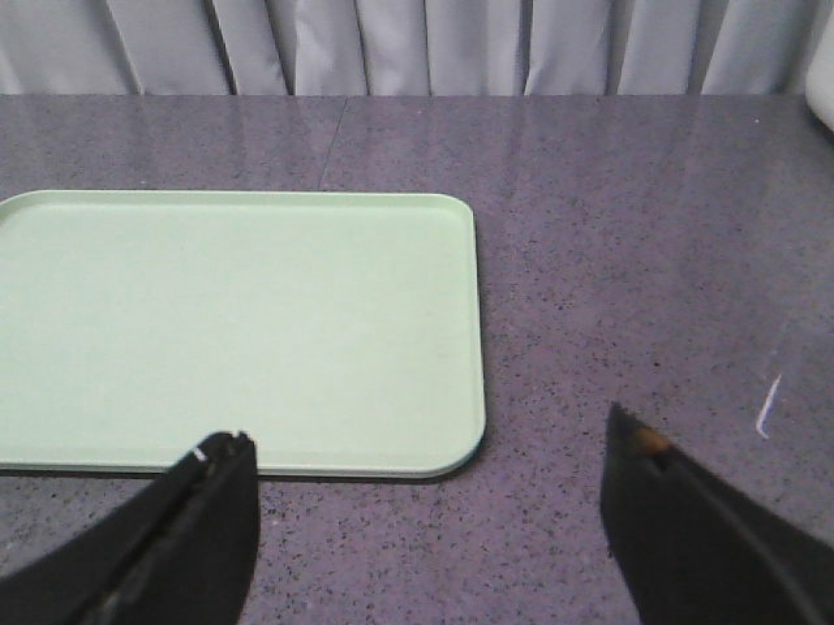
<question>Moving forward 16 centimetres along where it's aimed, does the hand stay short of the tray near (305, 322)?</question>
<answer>yes</answer>
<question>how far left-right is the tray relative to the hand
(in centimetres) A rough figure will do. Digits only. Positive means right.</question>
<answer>-7</answer>
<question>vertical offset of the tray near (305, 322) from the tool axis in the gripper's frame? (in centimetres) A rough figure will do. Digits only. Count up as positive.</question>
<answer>-9</answer>
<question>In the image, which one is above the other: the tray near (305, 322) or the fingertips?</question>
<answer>the tray near (305, 322)</answer>
